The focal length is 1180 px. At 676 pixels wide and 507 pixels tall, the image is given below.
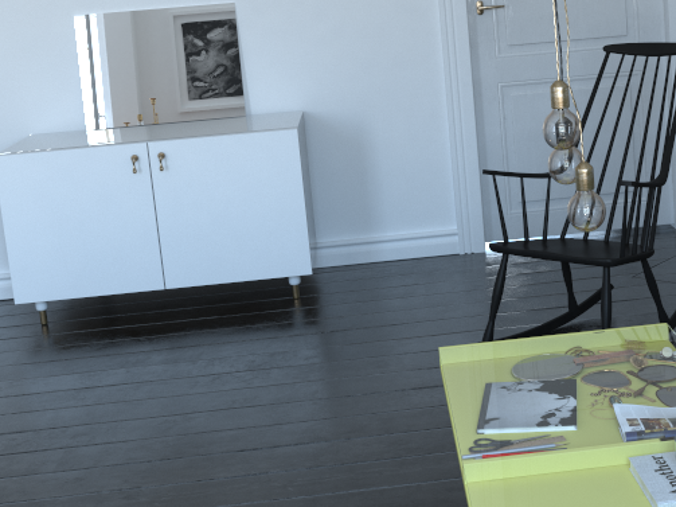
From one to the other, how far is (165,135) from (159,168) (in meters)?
3.04

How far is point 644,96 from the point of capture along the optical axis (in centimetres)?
538

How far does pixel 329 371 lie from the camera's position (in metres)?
4.17

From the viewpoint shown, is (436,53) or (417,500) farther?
(436,53)

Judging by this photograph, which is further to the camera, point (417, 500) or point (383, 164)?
point (383, 164)

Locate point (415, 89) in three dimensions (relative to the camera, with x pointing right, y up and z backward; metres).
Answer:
(0.35, 0.74, -5.33)

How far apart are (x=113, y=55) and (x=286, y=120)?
133 inches

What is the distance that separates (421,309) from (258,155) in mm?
910

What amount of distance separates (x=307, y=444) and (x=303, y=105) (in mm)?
2156

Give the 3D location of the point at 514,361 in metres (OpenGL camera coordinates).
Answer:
(1.46, -0.89, -9.85)

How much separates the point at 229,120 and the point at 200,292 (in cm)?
334

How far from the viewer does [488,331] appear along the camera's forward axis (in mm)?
4083

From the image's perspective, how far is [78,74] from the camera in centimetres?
534

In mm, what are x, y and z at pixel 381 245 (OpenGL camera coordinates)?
(201, 39, -5508)

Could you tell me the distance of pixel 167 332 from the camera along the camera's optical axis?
4.82 m

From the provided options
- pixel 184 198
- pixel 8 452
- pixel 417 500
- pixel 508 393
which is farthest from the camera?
pixel 508 393

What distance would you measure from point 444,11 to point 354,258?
3.96ft

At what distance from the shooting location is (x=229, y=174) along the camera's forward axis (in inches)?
192

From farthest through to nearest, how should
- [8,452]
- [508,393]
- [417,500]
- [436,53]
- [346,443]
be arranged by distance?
[508,393]
[436,53]
[8,452]
[346,443]
[417,500]

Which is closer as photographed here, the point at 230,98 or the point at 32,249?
the point at 32,249

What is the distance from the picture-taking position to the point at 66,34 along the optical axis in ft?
17.4

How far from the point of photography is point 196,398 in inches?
160

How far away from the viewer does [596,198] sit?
2.19 metres
